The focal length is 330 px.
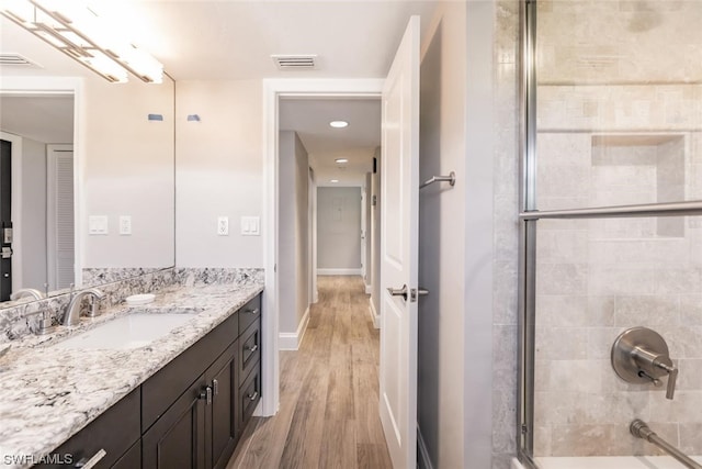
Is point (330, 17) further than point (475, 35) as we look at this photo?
Yes

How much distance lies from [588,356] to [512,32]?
1177mm

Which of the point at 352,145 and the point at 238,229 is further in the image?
the point at 352,145

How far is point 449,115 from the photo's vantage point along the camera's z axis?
1.30 m

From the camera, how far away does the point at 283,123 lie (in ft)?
10.2

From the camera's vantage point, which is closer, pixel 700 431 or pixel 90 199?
pixel 700 431

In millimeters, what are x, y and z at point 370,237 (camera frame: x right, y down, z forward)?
(333, 57, 5664)

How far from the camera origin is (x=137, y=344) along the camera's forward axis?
1.37 meters

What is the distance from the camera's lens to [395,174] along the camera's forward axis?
1661 millimetres

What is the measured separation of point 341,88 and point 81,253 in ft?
5.44

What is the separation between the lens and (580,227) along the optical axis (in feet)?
3.83

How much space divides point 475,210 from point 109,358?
121cm

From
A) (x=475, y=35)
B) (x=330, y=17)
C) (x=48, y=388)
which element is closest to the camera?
(x=48, y=388)

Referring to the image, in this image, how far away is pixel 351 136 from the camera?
11.5 feet

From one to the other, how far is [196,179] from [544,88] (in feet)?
6.50

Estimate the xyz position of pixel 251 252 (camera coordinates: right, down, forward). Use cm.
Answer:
(-65, 12, 215)

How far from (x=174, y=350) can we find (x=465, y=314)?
3.10ft

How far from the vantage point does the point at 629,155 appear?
1.13 metres

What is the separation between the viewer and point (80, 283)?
145 centimetres

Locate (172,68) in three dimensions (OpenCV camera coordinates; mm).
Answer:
(-1094, -1017, 2006)

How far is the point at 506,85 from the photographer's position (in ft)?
3.66

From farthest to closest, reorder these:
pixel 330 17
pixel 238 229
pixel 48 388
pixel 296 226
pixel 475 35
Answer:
pixel 296 226
pixel 238 229
pixel 330 17
pixel 475 35
pixel 48 388

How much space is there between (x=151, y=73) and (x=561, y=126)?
1.96m
